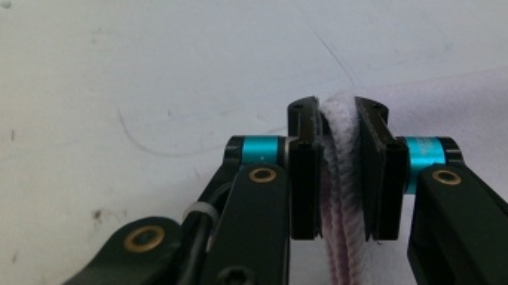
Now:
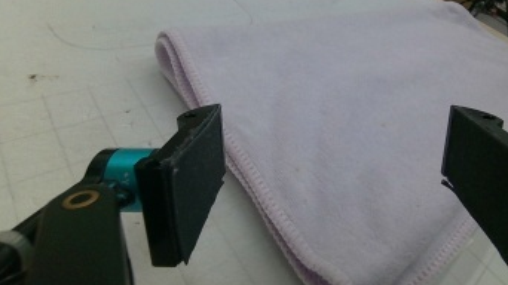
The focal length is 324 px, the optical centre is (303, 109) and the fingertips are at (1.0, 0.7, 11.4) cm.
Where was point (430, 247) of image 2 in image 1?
out of view
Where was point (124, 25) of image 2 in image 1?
[204, 109]
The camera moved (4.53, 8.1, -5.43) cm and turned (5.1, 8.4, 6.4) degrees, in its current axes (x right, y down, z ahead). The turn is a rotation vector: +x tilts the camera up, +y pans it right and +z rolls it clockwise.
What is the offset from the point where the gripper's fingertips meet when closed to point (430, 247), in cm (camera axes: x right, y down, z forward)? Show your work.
Match in image 1: out of view, so can't triangulate
Estimated depth ≈ 14.9 cm
Right of the camera = (x - centre x) × depth / focal length = (430 - 303) × 14.9 / 324 = 5.8 cm
Down from the camera = (y - centre y) × depth / focal length = (247 - 109) × 14.9 / 324 = 6.3 cm
From the fingertips = (right, down, depth) - fingertips = (5.8, 6.3, 14.9) - (1.0, 0.7, 11.4) = (4.8, 5.6, 3.5) cm
Between the fingers? no
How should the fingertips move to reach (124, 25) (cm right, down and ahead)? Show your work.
Match in image 1: (204, 109)
Lens distortion: small
Without the rotation = (204, 109) rotated by (-5.1, -8.4, -6.4) degrees = (151, 153)
Disparity in y = 153 - 25 = 128 px
Pixels from centre = 153 - 109 = 44 px
Depth = (focal length × move down - pixels from centre × move ahead) / disparity = (324 × 8.1 - 44 × (-5.43)) / 128 = (2624.4 - (-238.92)) / 128 = 2863.32 / 128 = 22.4 cm
Right of the camera ≈ -12.6 cm
Down from the camera ≈ -5.8 cm
From the fingertips = (right, down, depth) - fingertips = (-12.6, -5.8, 22.4) - (1.0, 0.7, 11.4) = (-13.6, -6.5, 11.0) cm
Between the fingers? no
